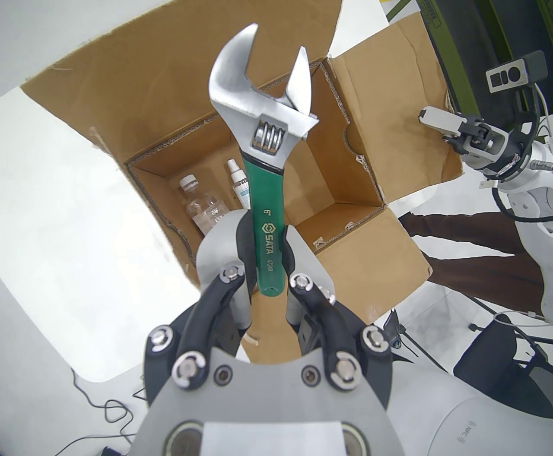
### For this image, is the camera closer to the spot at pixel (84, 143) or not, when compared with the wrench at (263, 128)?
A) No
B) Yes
A

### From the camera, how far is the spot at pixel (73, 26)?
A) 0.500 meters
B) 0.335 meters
B

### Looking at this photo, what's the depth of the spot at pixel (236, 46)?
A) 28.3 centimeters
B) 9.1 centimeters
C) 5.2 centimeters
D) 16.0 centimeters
B

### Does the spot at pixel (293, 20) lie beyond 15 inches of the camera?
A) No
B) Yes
A

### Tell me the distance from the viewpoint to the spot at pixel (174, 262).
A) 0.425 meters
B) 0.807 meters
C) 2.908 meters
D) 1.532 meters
A

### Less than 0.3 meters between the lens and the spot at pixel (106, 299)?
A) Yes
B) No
B

